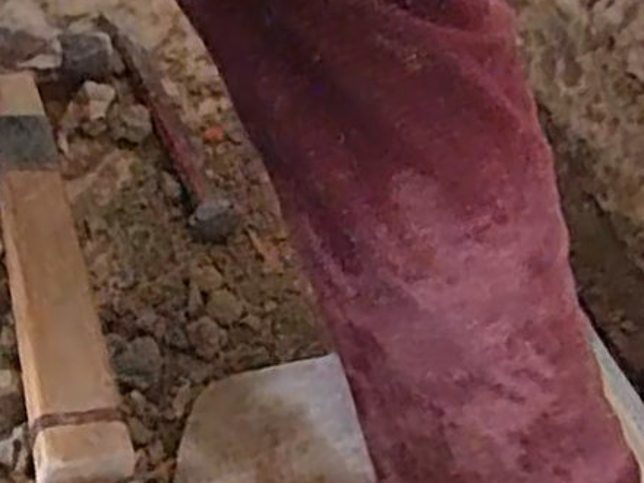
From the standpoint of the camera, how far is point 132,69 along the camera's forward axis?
601 millimetres

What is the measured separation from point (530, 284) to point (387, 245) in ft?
0.162

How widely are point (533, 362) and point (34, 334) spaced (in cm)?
22.0

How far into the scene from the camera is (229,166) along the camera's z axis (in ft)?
1.880

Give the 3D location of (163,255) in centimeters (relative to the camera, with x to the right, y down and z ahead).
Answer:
(-8.5, 0.7, 52.7)

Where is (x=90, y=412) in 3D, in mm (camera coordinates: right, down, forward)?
(-98, 72, 416)

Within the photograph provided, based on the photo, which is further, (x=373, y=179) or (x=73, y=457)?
(x=73, y=457)

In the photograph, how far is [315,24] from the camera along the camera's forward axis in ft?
0.993

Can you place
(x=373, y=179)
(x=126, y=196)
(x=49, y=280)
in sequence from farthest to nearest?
(x=126, y=196) > (x=49, y=280) > (x=373, y=179)

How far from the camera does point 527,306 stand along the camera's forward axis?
1.109 feet

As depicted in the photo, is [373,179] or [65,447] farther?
[65,447]

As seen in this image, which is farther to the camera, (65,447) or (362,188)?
(65,447)

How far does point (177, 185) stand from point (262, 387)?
0.479 ft

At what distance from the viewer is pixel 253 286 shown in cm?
52.4

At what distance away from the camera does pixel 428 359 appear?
359mm

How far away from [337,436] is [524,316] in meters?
0.145

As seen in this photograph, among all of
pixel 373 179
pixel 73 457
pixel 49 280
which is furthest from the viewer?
pixel 49 280

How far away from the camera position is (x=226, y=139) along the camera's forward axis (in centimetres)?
58.5

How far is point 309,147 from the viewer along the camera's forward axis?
0.330 metres

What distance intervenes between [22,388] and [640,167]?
0.380m

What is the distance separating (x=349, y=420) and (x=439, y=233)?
151 millimetres

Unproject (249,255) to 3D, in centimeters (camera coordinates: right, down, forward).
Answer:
(-3.9, 0.7, 53.5)

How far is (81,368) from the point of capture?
43.0cm
